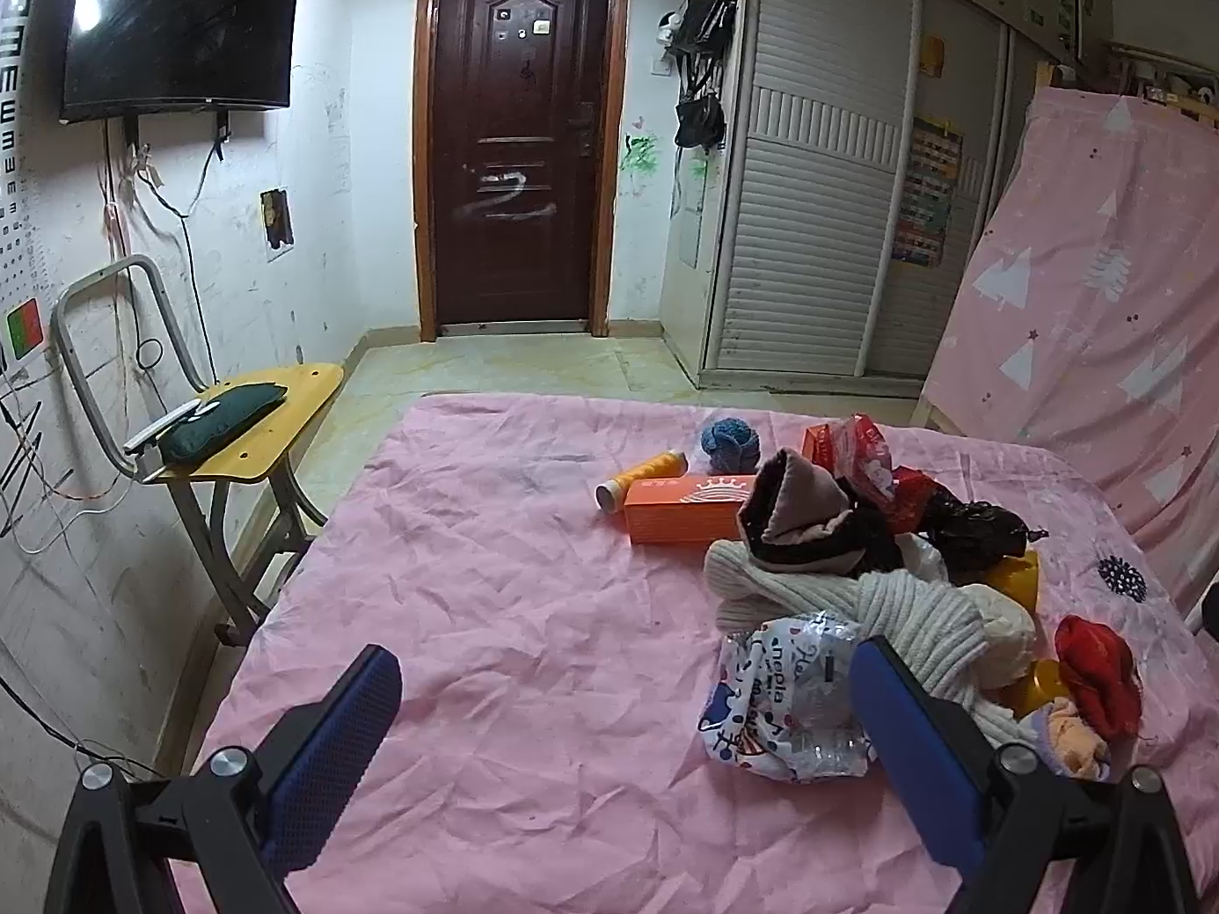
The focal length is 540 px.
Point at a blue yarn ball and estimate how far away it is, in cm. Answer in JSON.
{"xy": [732, 447], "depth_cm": 30.8}
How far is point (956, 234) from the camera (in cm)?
188.7
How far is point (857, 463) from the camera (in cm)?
21.8
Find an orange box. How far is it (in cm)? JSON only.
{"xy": [678, 510], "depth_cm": 25.3}
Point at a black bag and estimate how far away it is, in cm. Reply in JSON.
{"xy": [697, 117], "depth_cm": 151.6}
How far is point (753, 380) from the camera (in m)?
2.163
